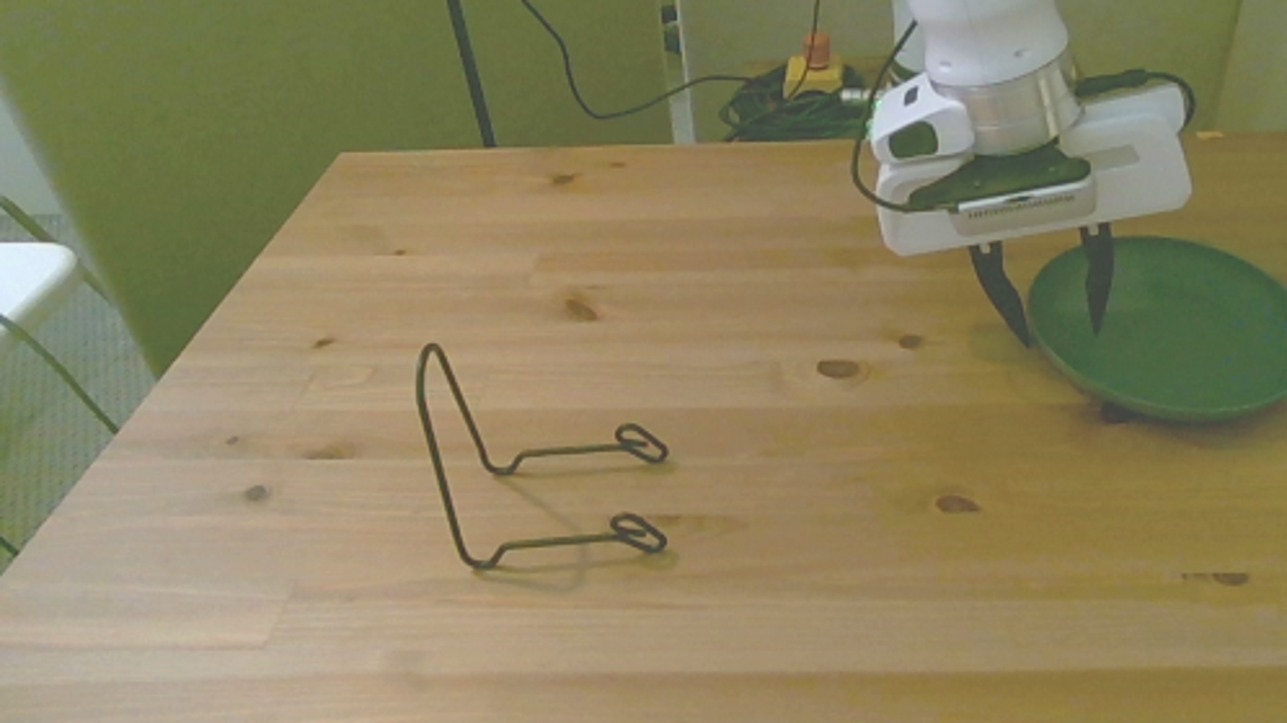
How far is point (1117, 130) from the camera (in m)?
0.61
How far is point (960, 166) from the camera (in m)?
0.63
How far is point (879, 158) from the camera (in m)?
0.63
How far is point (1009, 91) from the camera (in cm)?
57.9
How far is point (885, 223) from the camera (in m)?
0.67
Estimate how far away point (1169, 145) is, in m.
0.61
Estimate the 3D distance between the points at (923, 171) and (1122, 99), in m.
0.13
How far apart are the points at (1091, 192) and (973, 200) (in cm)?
7.4
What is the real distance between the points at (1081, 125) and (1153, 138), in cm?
4.3
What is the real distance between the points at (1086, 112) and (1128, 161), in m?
0.04
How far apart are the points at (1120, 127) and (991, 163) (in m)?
0.08
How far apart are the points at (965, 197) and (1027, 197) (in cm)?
3.9
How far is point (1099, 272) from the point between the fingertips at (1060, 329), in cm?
6.3
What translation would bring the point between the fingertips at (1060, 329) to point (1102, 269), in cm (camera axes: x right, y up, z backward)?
1.5, 4.5, 4.6
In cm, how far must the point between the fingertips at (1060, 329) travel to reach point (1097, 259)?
7.2
